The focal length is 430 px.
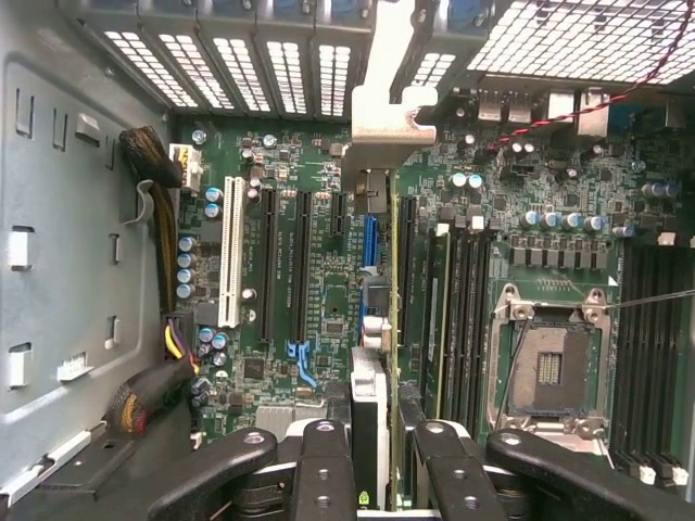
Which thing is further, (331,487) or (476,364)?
(476,364)

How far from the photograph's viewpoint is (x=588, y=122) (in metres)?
0.23

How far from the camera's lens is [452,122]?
0.849 ft

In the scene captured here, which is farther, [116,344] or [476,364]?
[476,364]

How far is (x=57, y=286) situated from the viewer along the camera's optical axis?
0.15 m

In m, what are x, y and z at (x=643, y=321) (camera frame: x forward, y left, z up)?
(0.263, -0.185, -0.035)

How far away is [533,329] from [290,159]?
0.18m

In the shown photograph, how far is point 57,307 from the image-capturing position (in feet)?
0.51

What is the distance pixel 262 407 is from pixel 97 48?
0.20 metres

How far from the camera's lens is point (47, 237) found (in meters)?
0.15

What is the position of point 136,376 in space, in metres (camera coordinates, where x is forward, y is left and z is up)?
(0.194, 0.096, -0.051)

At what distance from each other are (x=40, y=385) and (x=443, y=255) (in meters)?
0.19

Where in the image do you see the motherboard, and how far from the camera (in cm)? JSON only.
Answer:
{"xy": [326, 281], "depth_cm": 25.8}

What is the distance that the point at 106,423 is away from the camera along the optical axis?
0.19 metres

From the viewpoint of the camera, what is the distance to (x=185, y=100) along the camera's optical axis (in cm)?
22.9

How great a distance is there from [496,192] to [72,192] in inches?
8.74

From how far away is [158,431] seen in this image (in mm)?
196

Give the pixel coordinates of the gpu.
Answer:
[375, 325]
